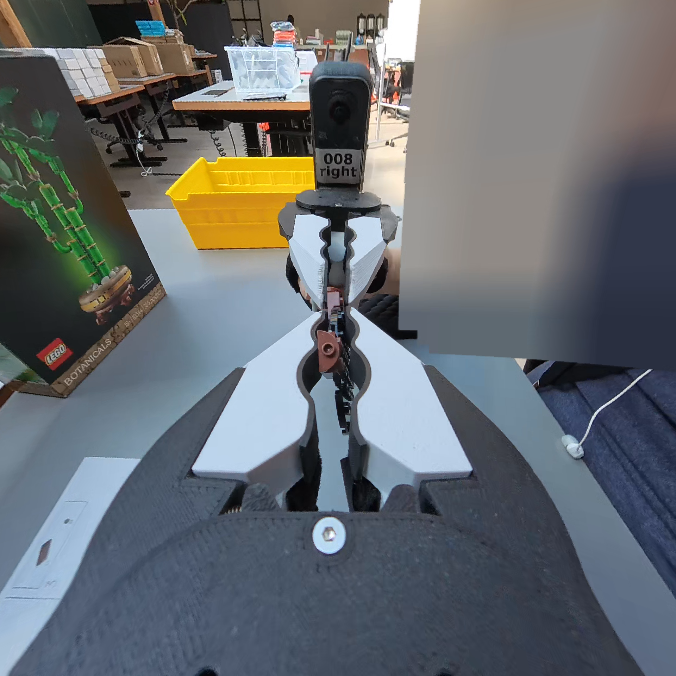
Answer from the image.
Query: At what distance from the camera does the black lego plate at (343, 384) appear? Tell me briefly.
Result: Along the camera's viewing axis, the black lego plate at (343, 384) is 122mm out.
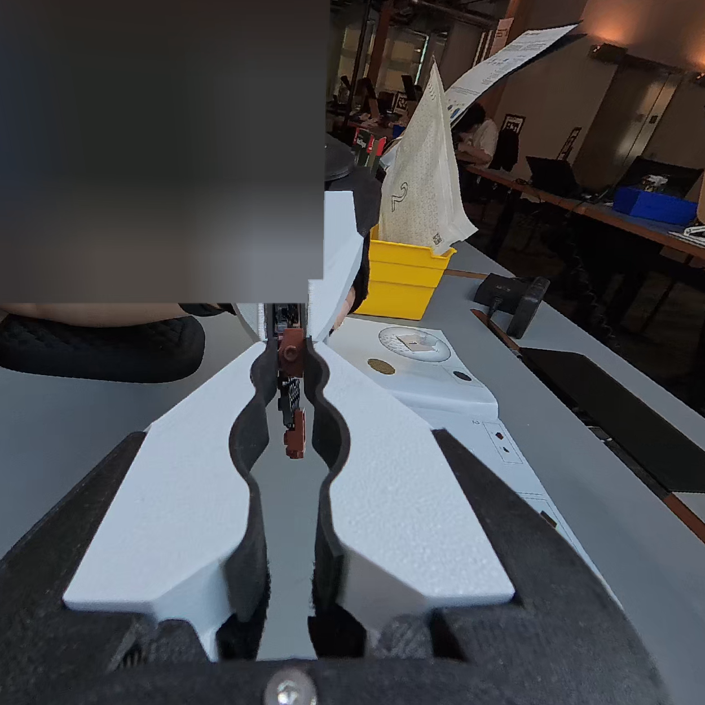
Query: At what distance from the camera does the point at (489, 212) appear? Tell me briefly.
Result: Along the camera's viewing axis, the point at (489, 212) is 4176mm out.
